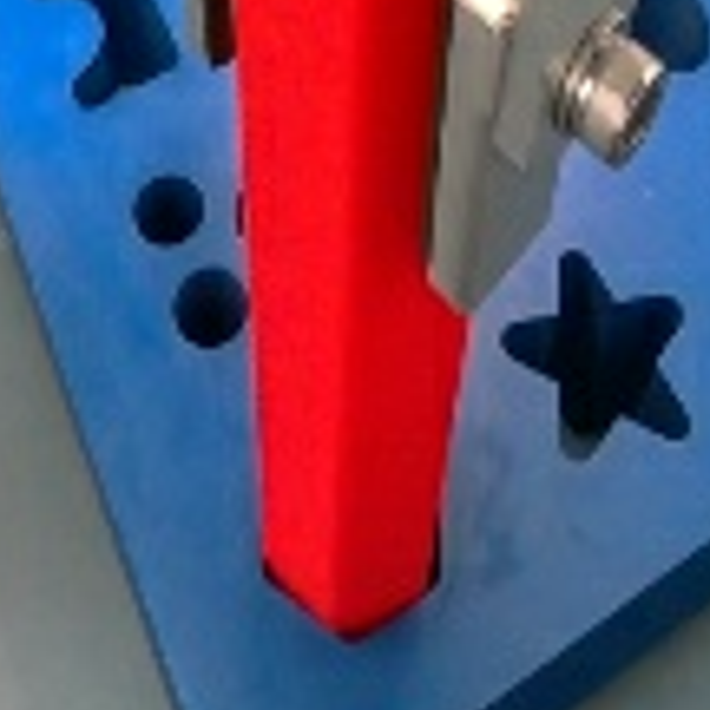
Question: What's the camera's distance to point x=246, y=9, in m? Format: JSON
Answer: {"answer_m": 0.132}

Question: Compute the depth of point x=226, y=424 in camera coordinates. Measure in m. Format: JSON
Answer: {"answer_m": 0.235}

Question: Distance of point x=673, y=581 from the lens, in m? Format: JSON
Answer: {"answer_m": 0.234}

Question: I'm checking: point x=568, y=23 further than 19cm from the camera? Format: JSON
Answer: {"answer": false}

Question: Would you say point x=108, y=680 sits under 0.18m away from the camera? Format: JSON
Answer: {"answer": false}

